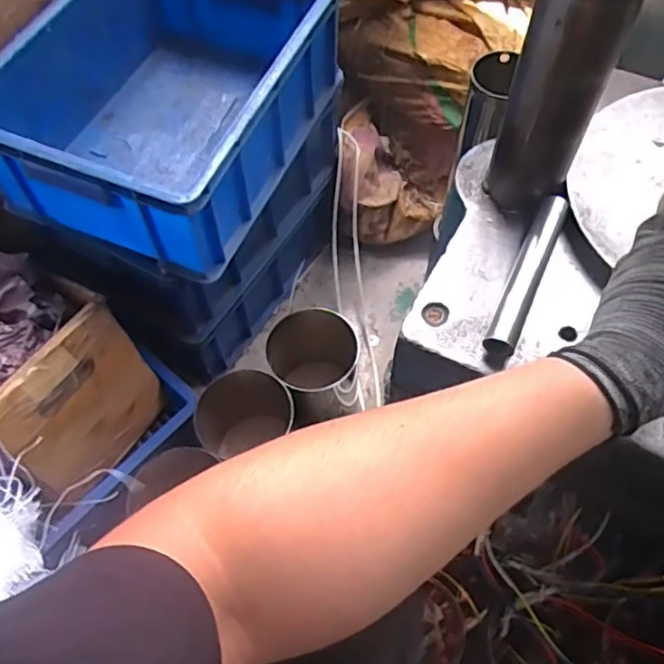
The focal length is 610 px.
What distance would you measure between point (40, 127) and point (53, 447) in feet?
1.278

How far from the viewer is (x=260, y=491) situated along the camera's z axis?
0.968ft

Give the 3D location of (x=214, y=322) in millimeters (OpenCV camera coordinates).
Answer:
(-164, -14, 845)

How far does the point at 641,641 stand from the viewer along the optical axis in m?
0.634

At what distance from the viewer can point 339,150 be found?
3.140 feet

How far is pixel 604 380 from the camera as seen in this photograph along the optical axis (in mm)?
334

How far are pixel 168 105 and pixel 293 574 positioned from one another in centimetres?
74.0

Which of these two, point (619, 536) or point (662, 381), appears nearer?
point (662, 381)

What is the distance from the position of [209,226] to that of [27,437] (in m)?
0.301

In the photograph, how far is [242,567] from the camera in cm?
28.4

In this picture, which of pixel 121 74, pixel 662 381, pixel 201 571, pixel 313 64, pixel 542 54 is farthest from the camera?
pixel 121 74

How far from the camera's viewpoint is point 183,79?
2.862 ft

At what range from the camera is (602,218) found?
501mm

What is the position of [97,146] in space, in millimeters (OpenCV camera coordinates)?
(-307, -242, 796)

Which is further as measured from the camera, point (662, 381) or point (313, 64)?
point (313, 64)

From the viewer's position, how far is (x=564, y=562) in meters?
0.724

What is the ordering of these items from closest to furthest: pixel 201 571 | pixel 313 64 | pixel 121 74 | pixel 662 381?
1. pixel 201 571
2. pixel 662 381
3. pixel 313 64
4. pixel 121 74

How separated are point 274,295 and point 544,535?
1.777 ft

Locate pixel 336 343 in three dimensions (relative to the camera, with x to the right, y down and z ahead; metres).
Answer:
(0.006, 0.016, 0.800)

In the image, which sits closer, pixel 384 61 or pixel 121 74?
pixel 121 74

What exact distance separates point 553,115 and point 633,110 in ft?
0.545

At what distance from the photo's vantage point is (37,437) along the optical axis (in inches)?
26.16

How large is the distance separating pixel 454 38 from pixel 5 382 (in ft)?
2.518
